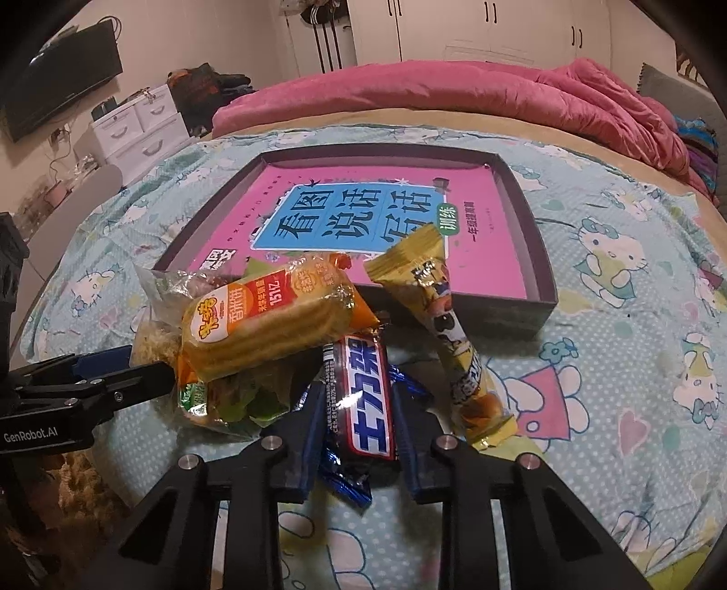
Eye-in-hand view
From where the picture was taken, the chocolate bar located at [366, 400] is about 0.110 meters away.
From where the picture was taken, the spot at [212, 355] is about 0.117 meters away.
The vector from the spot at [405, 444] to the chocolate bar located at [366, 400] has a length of 0.033 meters.
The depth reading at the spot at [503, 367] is 0.150 meters.
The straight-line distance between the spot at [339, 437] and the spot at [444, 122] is 0.532 meters.
